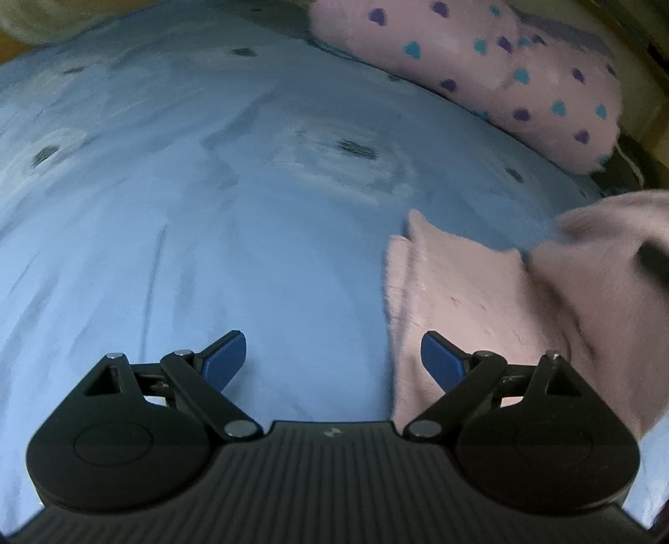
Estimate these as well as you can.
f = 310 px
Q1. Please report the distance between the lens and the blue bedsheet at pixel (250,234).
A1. Its depth is about 24.3 cm.

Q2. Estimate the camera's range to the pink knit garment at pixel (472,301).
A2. Looks like 24.9 cm.

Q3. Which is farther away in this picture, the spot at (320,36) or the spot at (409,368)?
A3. The spot at (320,36) is deeper.

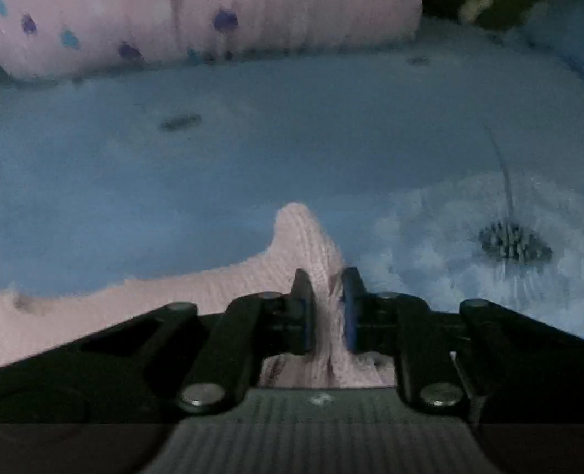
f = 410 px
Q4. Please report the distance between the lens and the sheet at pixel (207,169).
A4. Its depth is about 34.9 cm.

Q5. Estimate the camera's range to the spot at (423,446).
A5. Looks like 4.8 cm.

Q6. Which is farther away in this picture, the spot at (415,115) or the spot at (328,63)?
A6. The spot at (328,63) is deeper.

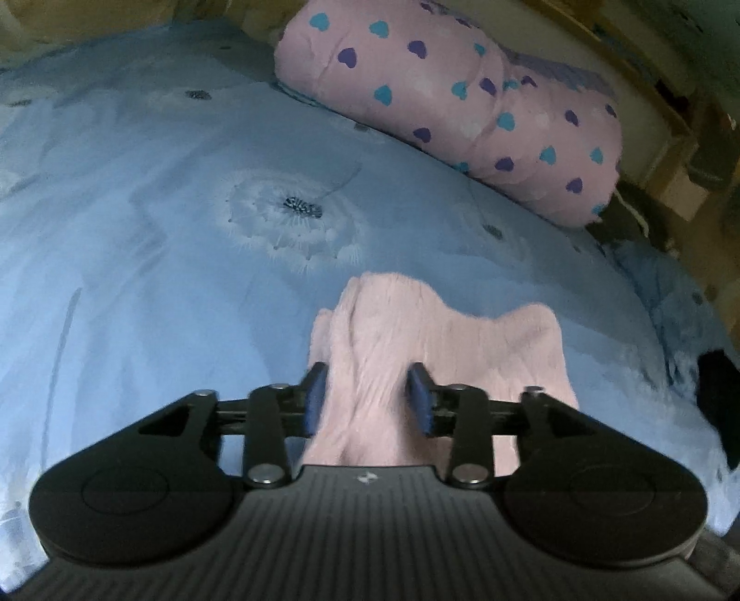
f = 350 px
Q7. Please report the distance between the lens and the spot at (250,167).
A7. Its depth is about 38.3 cm.

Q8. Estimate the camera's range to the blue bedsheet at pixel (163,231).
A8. Looks like 25.4 cm.

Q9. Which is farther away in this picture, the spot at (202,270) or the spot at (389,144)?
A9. The spot at (389,144) is deeper.

